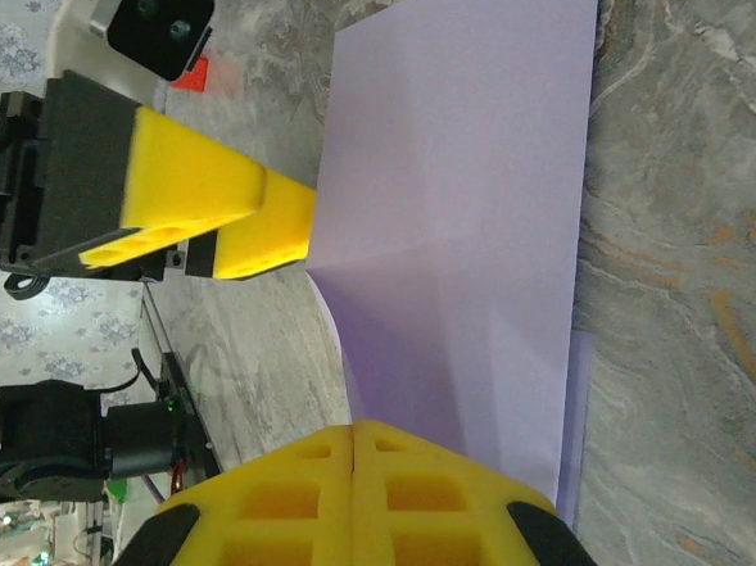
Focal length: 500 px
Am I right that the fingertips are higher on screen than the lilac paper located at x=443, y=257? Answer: No.
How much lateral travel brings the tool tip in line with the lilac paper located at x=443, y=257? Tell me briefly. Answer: Around 26 mm right.
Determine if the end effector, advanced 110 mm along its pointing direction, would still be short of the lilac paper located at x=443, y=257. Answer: No
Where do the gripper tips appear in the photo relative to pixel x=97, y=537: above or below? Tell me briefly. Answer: In the photo, the gripper tips are above pixel x=97, y=537.
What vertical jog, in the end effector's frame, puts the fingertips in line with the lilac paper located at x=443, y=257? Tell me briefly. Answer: 12 mm up in the wrist view.
